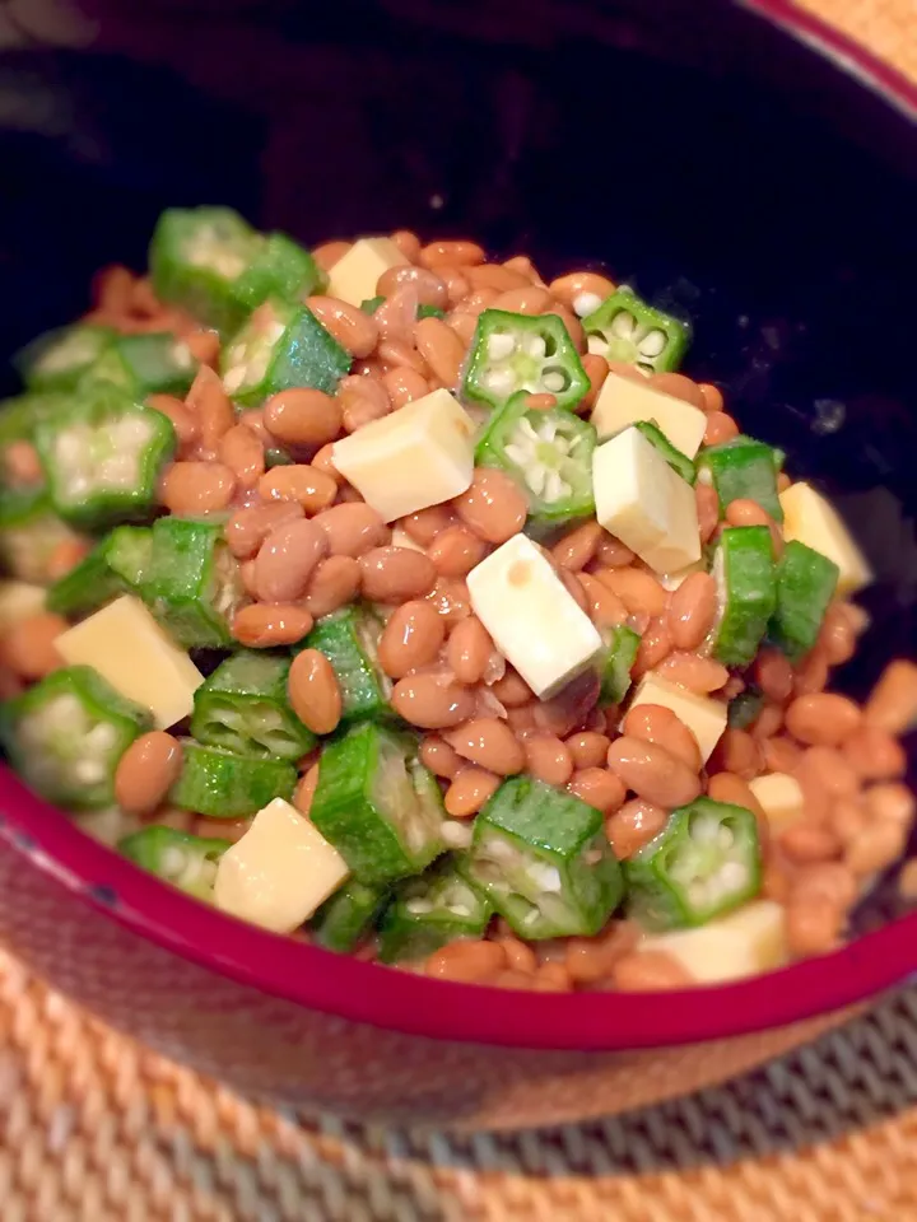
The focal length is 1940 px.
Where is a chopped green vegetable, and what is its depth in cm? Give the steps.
Location: (544, 861)
Edge pixels: (493, 796), (597, 932)
Size in pixels = √((597 - 493)² + (932 - 796)²) = 171 px
Physical size ≈ 1.8 cm
Distance from the camera = focal length · physical size / size in pixels = 1940 · 1.8 / 171 = 20.4 cm
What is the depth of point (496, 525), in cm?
21.4
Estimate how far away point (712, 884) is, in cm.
20.4
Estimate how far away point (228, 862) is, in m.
0.199
